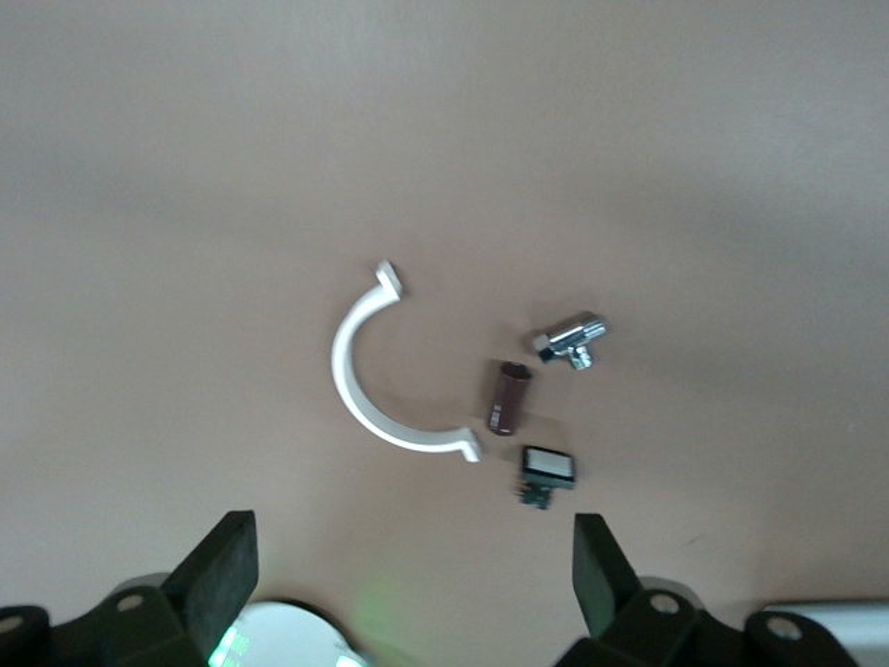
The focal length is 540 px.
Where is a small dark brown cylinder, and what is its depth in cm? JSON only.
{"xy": [514, 381], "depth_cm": 46.9}
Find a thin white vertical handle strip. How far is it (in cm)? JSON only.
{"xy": [384, 295], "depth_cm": 45.5}
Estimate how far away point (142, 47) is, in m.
0.411
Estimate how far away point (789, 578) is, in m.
0.552
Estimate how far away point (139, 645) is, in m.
0.094
